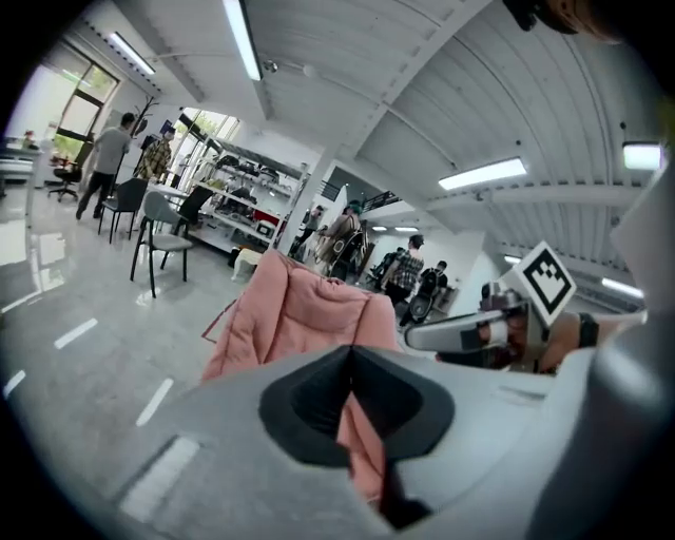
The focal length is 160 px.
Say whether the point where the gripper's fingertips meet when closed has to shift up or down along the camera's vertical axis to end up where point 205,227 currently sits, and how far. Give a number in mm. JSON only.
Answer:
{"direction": "up", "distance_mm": 702}

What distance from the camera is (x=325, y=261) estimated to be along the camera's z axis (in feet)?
6.210

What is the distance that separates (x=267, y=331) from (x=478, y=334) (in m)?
0.547

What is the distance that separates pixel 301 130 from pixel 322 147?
0.543 meters

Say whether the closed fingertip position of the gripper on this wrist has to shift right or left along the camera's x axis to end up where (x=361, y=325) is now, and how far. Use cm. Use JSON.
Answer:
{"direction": "right", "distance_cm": 7.6}

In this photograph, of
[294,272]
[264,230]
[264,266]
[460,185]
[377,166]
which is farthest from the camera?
[377,166]

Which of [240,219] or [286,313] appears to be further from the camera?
[240,219]

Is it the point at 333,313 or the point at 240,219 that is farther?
the point at 240,219

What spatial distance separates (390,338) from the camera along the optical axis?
25.99 inches

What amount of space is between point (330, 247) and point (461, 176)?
1863 millimetres

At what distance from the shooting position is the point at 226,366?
30.2 centimetres

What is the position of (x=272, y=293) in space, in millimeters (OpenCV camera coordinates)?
(-242, 88, 522)

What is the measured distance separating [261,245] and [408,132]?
2.890 meters

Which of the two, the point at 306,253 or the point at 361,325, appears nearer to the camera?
the point at 361,325

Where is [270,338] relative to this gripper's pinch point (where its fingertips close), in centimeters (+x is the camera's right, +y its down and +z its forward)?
(-25.6, 18.7, 38.6)

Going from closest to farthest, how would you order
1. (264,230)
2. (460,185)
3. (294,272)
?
(294,272)
(460,185)
(264,230)

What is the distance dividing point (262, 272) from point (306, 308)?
8.45 inches

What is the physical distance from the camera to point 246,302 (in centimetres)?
43.8

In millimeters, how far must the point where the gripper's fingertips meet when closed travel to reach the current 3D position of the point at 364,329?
617

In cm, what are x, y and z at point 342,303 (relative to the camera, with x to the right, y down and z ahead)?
(-0.2, 14.9, 67.0)

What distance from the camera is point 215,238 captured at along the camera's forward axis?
2.148 m

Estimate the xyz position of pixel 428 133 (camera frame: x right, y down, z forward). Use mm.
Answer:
(1107, -1744, 1536)

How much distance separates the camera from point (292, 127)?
233.7 cm

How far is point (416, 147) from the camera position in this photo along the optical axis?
6.217 feet

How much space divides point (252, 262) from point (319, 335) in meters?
1.505

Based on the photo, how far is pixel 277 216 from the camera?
2.270 metres

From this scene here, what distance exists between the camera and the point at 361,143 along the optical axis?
85.02 inches
